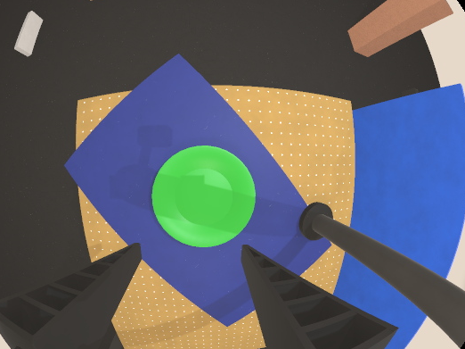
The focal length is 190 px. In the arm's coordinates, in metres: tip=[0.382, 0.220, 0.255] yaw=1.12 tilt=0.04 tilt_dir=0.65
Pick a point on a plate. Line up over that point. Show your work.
Plate: at (203, 196)
Spot straight below the gripper: (195, 194)
Error right in the image ~ 0.016 m
Error up in the image ~ -0.006 m
Image right, in the arm's axes = (cos(yaw), sin(yaw)) = (cos(1.12), sin(1.12)) = (0.436, 0.900)
Image up, in the arm's axes = (-sin(yaw), cos(yaw)) = (-0.900, 0.436)
Move = error right * image right + error up * image up = 0.016 * (0.436, 0.900) + (-0.006) * (-0.900, 0.436) = (0.012, 0.012) m
New position = tip + move = (0.382, 0.220) + (0.012, 0.012) = (0.394, 0.232) m
Distance to move = sqrt(0.012**2 + 0.012**2) = 0.017 m
Lined up already (within 0.02 m)? 0.017 < 0.02, so yes
